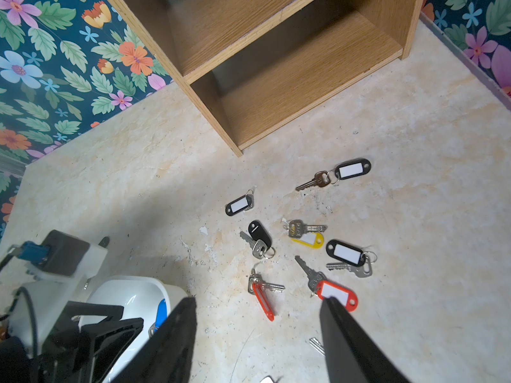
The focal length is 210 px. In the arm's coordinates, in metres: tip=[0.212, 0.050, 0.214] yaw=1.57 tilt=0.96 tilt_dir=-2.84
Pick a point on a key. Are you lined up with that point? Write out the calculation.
Key: pixel (322, 180)
Where the gripper would land if lowered vertically: (316, 300)
Offset right in the picture ≈ 0.026 m
Offset up in the picture ≈ 0.152 m
Picture right, in the arm's axes = (cos(yaw), sin(yaw)) = (cos(1.57), sin(1.57)) = (0.001, 1.000)
Picture up, in the arm's axes = (-sin(yaw), cos(yaw)) = (-1.000, 0.001)
Move = offset right * picture right + offset up * picture up = 0.026 * (0.001, 1.000) + 0.152 * (-1.000, 0.001) = (-0.152, 0.026) m
Target = tip + move = (0.212, 0.050) + (-0.152, 0.026) = (0.060, 0.076) m
Distance to move = sqrt((-0.152)^2 + 0.026^2) = 0.154 m
Lined up (within 0.02 m)? 0.154 >= 0.02, so no
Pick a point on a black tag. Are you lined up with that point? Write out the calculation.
Black tag: pixel (343, 251)
Where the gripper would land if lowered vertically: (316, 300)
Offset right in the picture ≈ 0.040 m
Offset up in the picture ≈ 0.053 m
Picture right, in the arm's axes = (cos(yaw), sin(yaw)) = (cos(1.57), sin(1.57)) = (0.001, 1.000)
Picture up, in the arm's axes = (-sin(yaw), cos(yaw)) = (-1.000, 0.001)
Move = offset right * picture right + offset up * picture up = 0.040 * (0.001, 1.000) + 0.053 * (-1.000, 0.001) = (-0.053, 0.040) m
Target = tip + move = (0.212, 0.050) + (-0.053, 0.040) = (0.159, 0.090) m
Distance to move = sqrt((-0.053)^2 + 0.040^2) = 0.066 m
Lined up (within 0.02 m)? 0.066 >= 0.02, so no
